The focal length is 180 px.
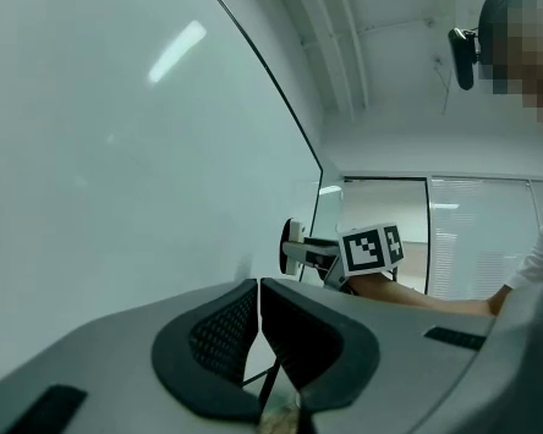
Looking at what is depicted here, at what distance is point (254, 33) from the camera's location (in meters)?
0.918

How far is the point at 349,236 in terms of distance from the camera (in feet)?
0.868

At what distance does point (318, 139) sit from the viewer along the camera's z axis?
7.436ft

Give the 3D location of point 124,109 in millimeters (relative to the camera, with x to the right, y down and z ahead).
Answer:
(-194, -139, 174)

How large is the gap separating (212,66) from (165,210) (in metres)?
0.292

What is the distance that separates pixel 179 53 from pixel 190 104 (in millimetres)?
97

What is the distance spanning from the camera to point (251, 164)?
0.415 m

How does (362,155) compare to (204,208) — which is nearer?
(204,208)

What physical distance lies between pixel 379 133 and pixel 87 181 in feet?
8.739

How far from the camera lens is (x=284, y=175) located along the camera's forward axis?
55.6 cm

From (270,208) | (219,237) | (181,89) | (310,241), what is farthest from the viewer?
(270,208)

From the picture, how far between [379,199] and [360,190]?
1.177 feet

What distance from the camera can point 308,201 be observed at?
0.748 metres

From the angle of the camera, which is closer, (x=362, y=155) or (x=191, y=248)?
(x=191, y=248)

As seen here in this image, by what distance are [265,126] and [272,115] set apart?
2.02 inches

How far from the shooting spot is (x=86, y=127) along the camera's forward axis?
140 mm

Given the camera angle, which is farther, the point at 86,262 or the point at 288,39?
the point at 288,39

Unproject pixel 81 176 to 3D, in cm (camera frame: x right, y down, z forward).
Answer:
(-22.1, -4.1, 14.8)

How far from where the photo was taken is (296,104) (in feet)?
5.274

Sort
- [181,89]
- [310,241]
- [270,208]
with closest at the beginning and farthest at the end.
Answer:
[181,89], [310,241], [270,208]

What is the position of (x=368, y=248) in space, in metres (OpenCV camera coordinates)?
(0.135, 0.046, 0.247)

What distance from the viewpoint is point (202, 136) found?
0.291 m

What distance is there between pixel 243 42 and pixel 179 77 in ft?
0.813
